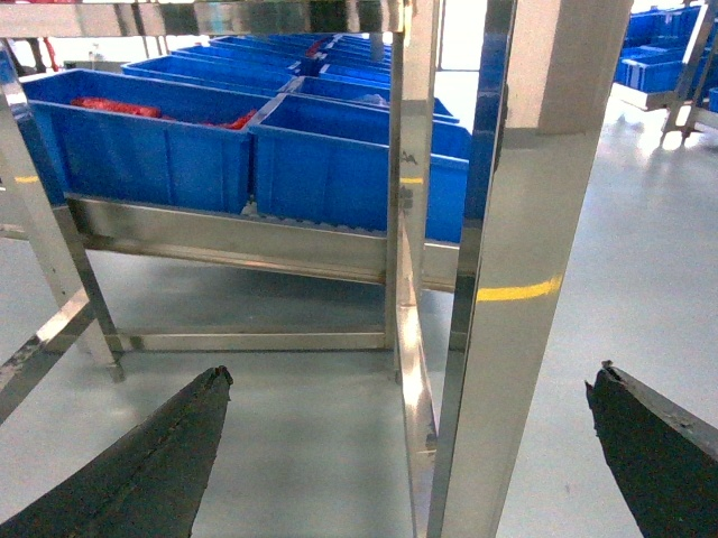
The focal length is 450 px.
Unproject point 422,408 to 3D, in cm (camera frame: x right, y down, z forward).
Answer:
(7.4, 17.7, 60.2)

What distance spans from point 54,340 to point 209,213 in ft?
1.067

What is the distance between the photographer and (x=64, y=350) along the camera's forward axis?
72.4cm

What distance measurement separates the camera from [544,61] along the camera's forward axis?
0.152 m

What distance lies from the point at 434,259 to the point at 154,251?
0.547m

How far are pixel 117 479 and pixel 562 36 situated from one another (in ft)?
0.563

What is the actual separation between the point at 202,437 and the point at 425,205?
2.171 feet

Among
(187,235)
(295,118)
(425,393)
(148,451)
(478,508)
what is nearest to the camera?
(148,451)

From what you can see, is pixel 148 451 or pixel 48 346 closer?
pixel 148 451

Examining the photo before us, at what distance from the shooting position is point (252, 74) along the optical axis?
143.7 cm

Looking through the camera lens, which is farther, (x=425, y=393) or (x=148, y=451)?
(x=425, y=393)

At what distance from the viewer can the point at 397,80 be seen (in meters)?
0.645

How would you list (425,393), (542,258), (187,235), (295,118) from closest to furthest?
(542,258), (425,393), (187,235), (295,118)

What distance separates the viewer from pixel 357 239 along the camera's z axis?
859mm

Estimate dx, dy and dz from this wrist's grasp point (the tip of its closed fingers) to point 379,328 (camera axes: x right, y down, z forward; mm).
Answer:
(16, 84, 825)

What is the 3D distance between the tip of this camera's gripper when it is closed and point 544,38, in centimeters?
12.4

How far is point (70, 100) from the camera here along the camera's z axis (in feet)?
3.238

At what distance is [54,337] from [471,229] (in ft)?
2.482

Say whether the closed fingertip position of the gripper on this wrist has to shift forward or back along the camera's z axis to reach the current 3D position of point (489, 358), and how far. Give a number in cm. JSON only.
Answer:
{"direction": "forward", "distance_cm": 11.6}

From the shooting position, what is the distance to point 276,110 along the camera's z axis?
3.091 feet

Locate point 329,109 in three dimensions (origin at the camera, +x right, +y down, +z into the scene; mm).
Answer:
(-94, -411, 1089)

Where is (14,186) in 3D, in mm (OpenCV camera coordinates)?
(-585, -150, 734)

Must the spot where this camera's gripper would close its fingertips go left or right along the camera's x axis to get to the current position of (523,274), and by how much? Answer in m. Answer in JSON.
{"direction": "right", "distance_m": 0.058}

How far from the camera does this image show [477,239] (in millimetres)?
190

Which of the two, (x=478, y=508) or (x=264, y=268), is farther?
(x=264, y=268)

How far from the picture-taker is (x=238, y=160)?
2.686ft

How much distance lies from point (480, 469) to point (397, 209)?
54.2cm
